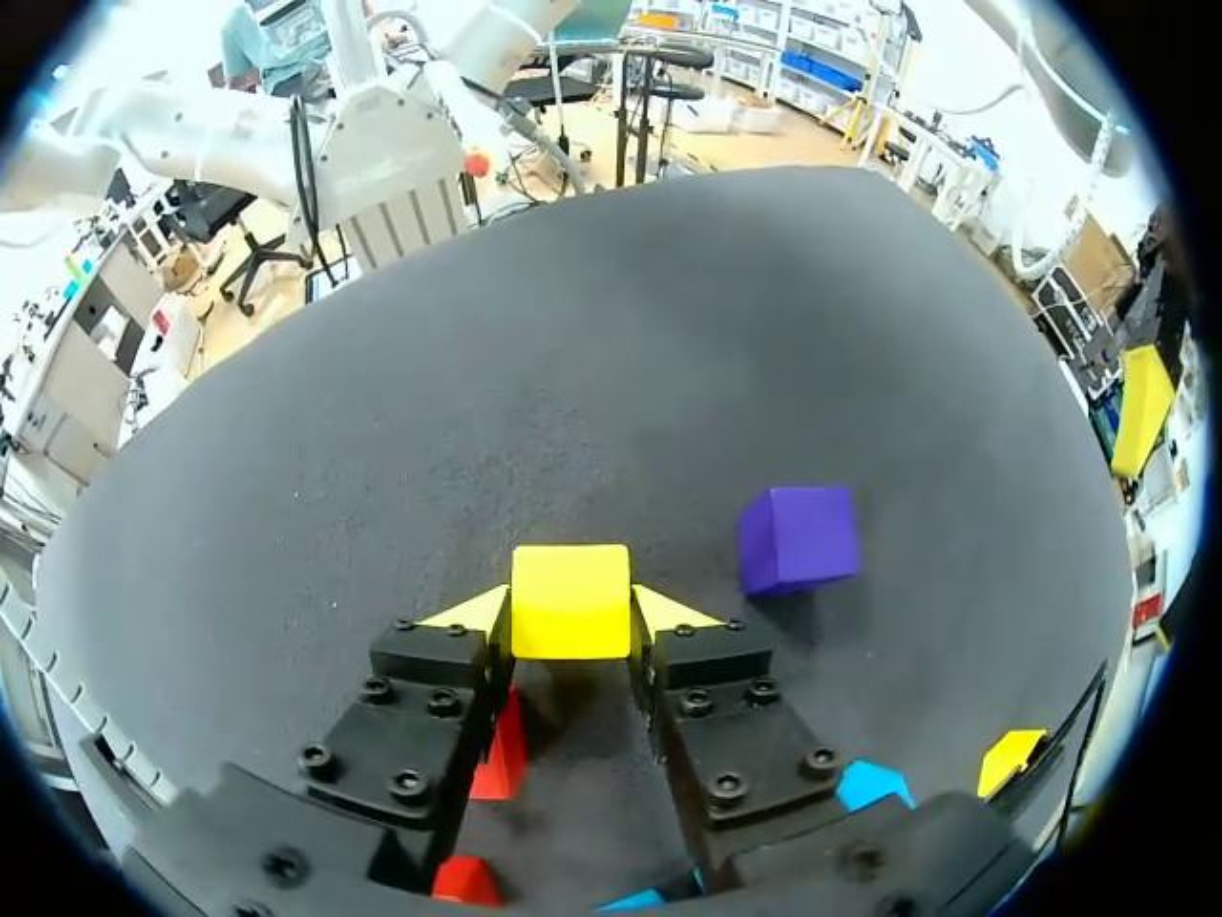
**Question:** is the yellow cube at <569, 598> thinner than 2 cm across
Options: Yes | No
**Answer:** No

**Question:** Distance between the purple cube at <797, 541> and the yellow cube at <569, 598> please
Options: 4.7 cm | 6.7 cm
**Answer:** 6.7 cm

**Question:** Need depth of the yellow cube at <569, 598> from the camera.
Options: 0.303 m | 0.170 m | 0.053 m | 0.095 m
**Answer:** 0.095 m

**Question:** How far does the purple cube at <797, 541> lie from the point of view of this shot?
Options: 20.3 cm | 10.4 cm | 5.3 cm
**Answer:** 10.4 cm

